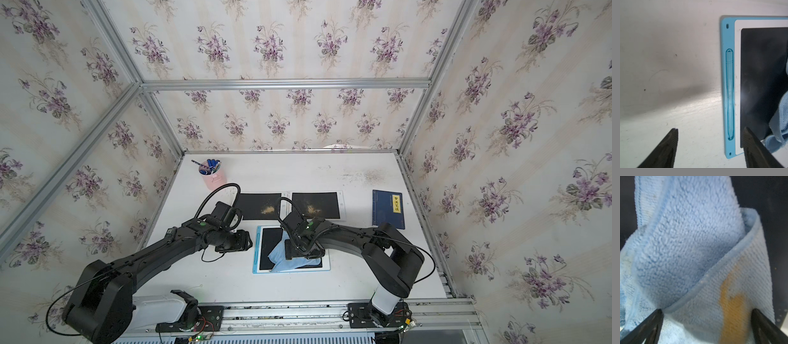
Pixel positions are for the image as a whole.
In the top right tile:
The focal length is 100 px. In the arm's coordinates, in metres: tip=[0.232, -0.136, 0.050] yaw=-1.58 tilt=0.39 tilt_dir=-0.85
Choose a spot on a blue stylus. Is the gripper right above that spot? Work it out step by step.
Blue stylus: pixel (729, 95)
Where the gripper would land: (701, 108)
Error right in the image ≈ 0.039 m
Error up in the image ≈ 0.013 m
Image right, in the arm's axes = (cos(yaw), sin(yaw)) = (cos(-1.58), sin(-1.58)) = (-0.009, -1.000)
Image up, in the arm's axes = (-sin(yaw), cos(yaw)) = (1.000, -0.009)
Move = error right · image right + error up · image up = 0.039 · (-0.009, -1.000) + 0.013 · (1.000, -0.009) = (0.013, -0.039) m
New position = tip + move = (0.232, -0.136) + (0.013, -0.039) = (0.245, -0.175) m
Length of the move = √(0.013² + (-0.039)²) = 0.041 m
Lined up (within 0.02 m)? 0.041 ≥ 0.02, so no
